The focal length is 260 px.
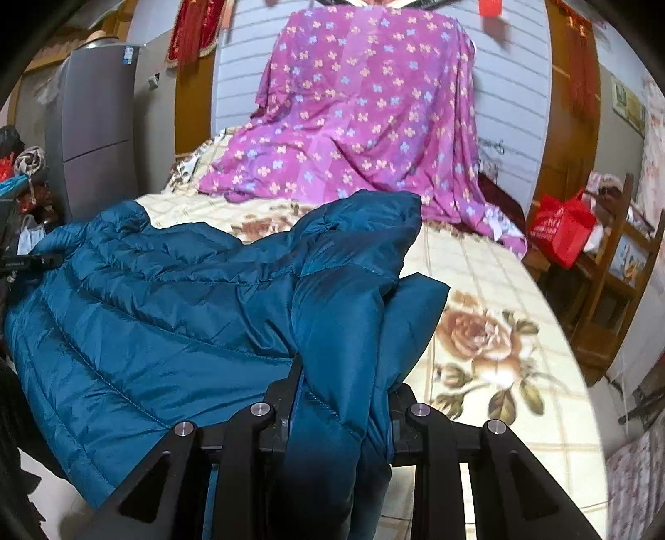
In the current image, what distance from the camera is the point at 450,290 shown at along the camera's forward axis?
452 millimetres

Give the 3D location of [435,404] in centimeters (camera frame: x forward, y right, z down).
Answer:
(25.1, 11.2, 12.2)

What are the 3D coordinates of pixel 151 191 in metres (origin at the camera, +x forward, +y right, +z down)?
(1.470, -1.403, -0.789)

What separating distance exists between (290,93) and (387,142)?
1.632 ft

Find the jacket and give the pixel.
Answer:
(158,303)

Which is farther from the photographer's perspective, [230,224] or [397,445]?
[230,224]

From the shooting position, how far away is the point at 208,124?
1114 mm

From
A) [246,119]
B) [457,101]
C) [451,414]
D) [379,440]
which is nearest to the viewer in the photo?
[379,440]

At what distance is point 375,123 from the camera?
85.8 centimetres

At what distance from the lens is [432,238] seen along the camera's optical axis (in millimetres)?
658

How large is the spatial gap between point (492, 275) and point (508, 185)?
0.79m

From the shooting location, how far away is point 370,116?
85.6 centimetres

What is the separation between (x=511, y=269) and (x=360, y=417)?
680mm

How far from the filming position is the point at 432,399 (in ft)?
0.84

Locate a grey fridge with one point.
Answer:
(100, 124)

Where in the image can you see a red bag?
(561, 228)

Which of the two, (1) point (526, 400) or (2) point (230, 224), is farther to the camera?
(2) point (230, 224)

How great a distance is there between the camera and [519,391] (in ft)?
0.87

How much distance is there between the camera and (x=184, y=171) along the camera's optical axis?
96.9 centimetres

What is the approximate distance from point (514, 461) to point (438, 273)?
48.9cm
